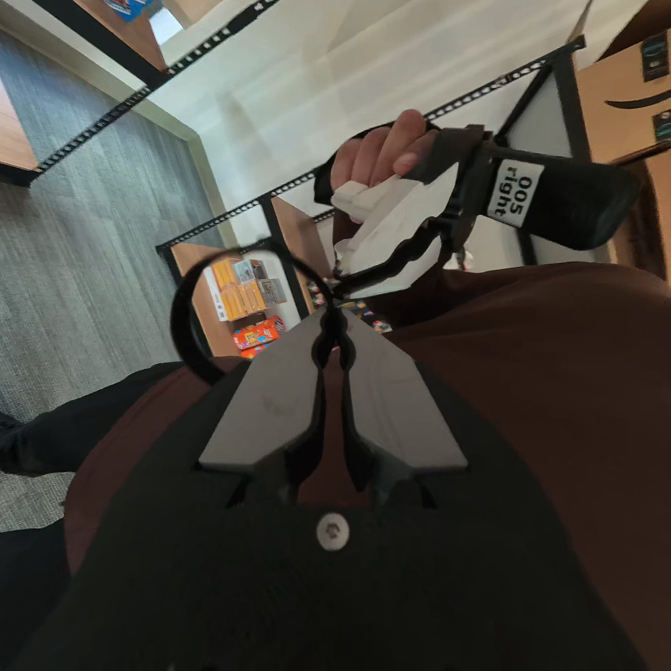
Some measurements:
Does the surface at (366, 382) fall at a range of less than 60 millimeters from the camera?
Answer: no
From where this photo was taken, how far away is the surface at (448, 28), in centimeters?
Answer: approx. 141.7 centimeters
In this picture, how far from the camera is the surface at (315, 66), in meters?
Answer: approx. 1.578 meters
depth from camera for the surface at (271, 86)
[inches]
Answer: approx. 65.0 inches
